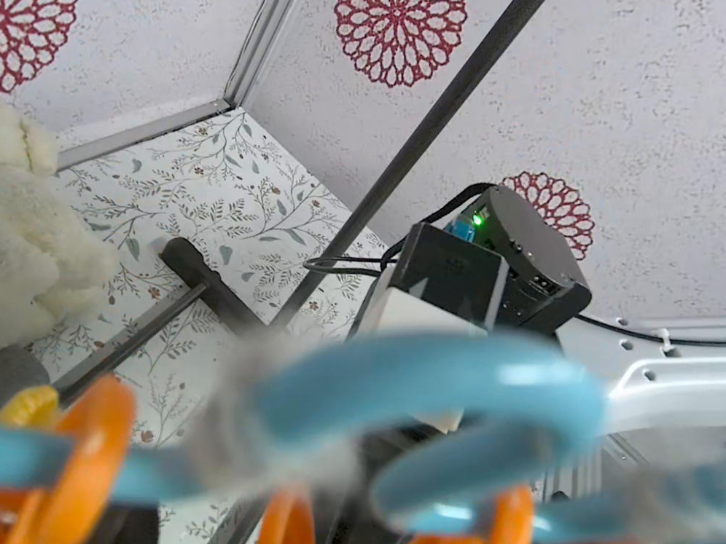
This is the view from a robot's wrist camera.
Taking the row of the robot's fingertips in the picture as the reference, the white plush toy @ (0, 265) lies above it.
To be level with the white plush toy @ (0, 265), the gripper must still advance 26.1 cm.
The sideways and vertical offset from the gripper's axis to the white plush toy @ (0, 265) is 24.1 cm left and 11.0 cm down.
